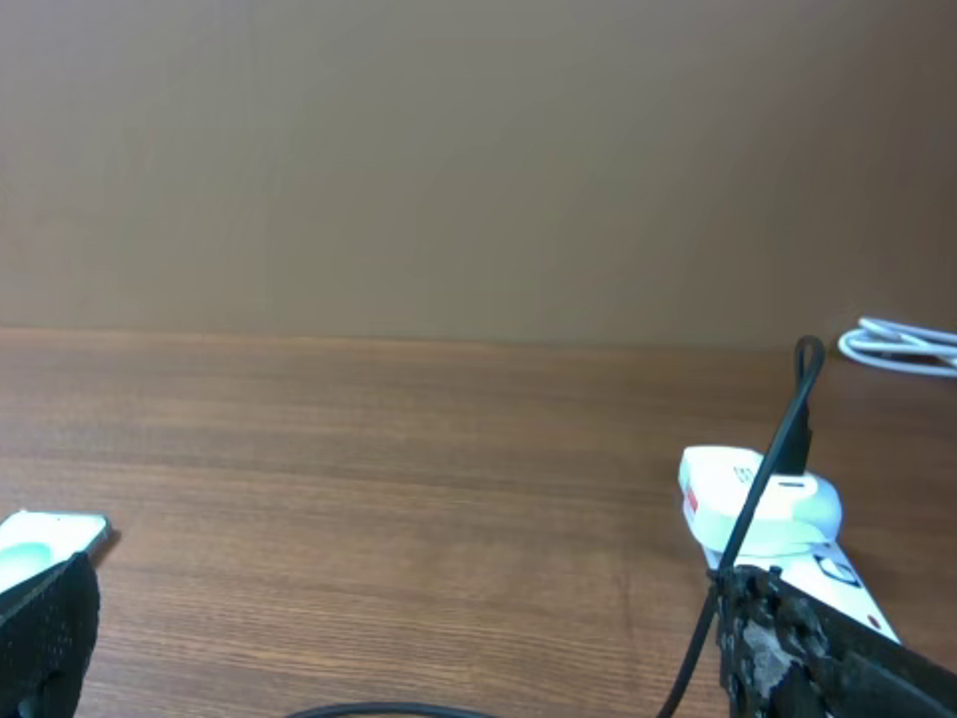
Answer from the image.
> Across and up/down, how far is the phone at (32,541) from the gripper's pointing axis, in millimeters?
It's 220 mm left and 180 mm down in the gripper's frame.
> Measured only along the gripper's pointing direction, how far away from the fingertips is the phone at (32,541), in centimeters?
22.1 cm ahead.
